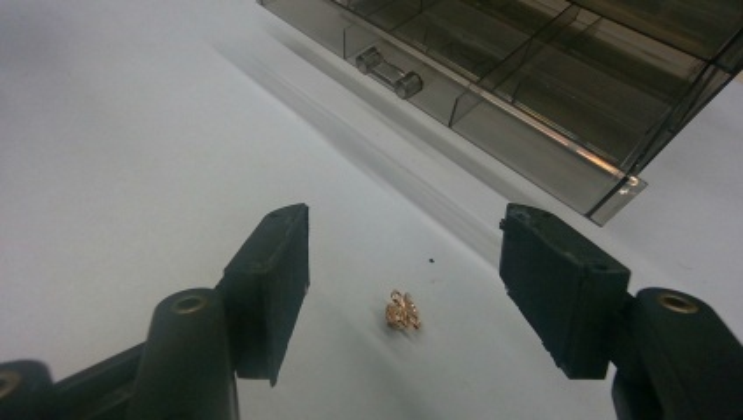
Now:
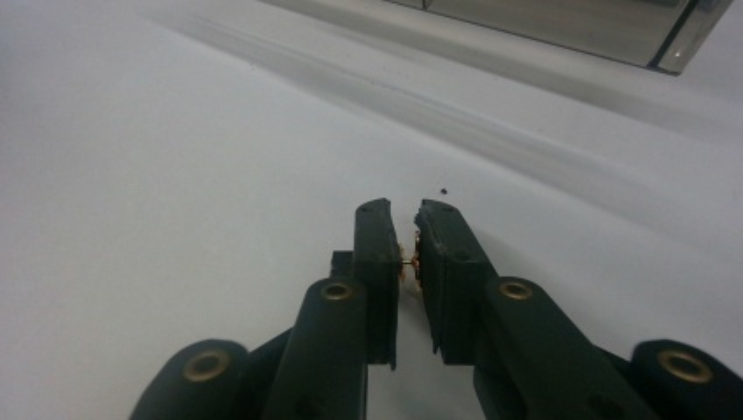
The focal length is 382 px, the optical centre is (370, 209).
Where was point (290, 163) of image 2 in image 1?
[316, 206]
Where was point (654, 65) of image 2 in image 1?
[589, 216]
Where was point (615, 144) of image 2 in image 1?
hidden
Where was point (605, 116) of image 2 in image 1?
hidden
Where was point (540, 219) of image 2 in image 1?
[495, 299]
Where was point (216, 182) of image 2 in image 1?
[252, 205]
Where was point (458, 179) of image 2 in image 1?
[443, 254]
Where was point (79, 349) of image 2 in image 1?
[108, 313]
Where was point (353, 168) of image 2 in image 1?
[366, 224]
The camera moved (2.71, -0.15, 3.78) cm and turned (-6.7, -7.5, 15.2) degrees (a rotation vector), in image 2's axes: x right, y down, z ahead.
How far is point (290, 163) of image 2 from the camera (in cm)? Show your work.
Match in image 1: (316, 206)
Lens distortion: small
Without the rotation = (316, 206) rotated by (6.7, 7.5, -15.2) degrees = (361, 169)
Parallax in x = 361 - 290 = 71 px
Pixels from centre = 361 - 370 = -9 px
Depth = (focal length * move right - pixels from centre * move ahead) / parallax = (382 * 2.71 - (-9) * 3.78) / 71 = (1035.22 - (-34.02)) / 71 = 1069.24 / 71 = 15.1 cm
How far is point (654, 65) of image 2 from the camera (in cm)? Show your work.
Match in image 1: (589, 216)
Lens distortion: small
Without the rotation = (589, 216) rotated by (6.7, 7.5, -15.2) degrees = (652, 99)
Parallax in y = 99 - 65 = 34 px
Pixels from centre = 99 - 209 = -110 px
Depth = (focal length * move down - pixels from centre * move ahead) / parallax = (382 * (-0.15) - (-110) * 3.78) / 34 = (-57.3 - (-415.8)) / 34 = 358.5 / 34 = 10.5 cm
